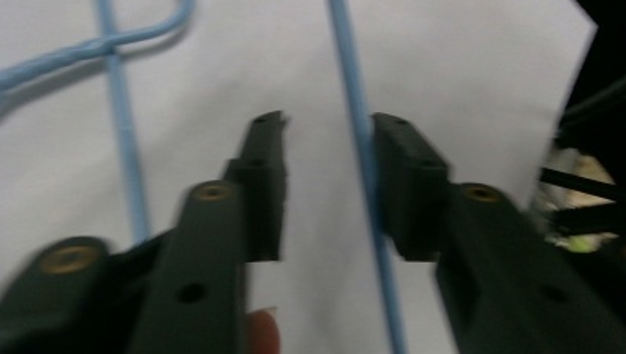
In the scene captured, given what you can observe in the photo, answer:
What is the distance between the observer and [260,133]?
3.89 inches

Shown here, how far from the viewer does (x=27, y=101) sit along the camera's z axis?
10.9 cm

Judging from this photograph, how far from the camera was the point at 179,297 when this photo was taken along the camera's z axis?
51 mm

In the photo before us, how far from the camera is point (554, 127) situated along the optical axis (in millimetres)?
249

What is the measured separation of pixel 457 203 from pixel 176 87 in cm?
11.0

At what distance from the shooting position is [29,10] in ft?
0.381

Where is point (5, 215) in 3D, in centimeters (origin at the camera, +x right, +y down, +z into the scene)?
(-9.1, 1.1, 9.9)

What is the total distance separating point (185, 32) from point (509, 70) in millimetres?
220

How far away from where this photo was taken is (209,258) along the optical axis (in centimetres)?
5.8

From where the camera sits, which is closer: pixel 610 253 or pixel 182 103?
pixel 610 253

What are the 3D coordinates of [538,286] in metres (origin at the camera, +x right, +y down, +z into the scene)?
(0.035, 0.017, 0.054)

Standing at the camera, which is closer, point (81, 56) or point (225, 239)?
point (225, 239)

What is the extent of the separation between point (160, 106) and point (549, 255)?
126 mm

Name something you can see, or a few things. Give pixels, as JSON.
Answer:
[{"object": "straight blue wire", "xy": [354, 103]}]

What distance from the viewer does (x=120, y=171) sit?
11.6 cm

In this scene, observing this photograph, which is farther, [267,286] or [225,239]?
[267,286]

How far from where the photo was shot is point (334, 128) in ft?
0.532
